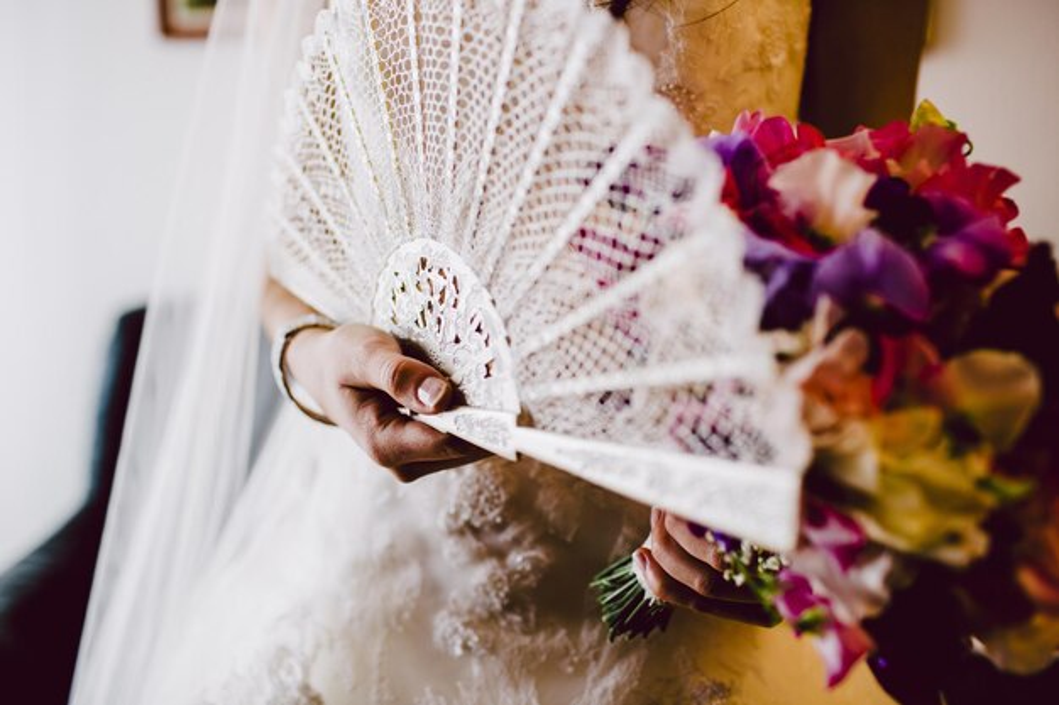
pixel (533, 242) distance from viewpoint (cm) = 44
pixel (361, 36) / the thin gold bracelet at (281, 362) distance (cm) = 20
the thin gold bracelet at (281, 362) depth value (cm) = 63
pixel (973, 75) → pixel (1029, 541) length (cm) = 47
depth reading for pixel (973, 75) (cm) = 74
